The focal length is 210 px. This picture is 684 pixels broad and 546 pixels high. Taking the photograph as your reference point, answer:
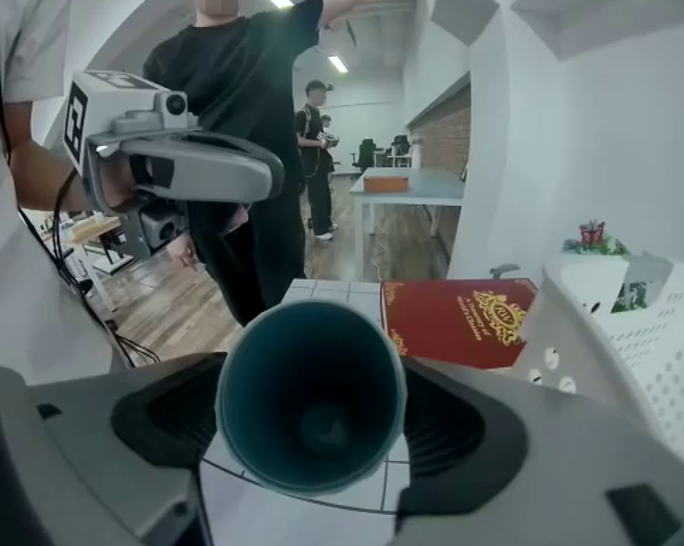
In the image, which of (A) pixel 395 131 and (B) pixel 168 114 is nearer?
(B) pixel 168 114

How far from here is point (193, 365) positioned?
6.8cm

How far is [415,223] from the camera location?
2.881 meters

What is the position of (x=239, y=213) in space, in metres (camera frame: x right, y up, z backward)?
(-0.084, 0.048, -0.156)

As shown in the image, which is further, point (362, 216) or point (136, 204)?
point (362, 216)

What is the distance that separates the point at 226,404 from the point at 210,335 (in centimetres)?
151.6

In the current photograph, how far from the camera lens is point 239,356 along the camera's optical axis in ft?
0.268

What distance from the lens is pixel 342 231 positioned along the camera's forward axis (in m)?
2.750

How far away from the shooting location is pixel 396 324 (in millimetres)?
285

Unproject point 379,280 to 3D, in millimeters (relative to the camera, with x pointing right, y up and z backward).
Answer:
(324, -63, -1830)

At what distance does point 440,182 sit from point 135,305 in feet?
9.300

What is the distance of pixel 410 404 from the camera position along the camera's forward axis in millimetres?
80

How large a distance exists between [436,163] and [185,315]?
10.241ft

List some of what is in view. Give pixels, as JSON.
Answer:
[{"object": "cup", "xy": [310, 399]}]

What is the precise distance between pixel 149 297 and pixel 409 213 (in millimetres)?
3563

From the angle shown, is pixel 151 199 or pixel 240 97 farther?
pixel 240 97

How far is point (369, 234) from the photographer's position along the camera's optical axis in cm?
260.5

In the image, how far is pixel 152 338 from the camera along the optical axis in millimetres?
1173
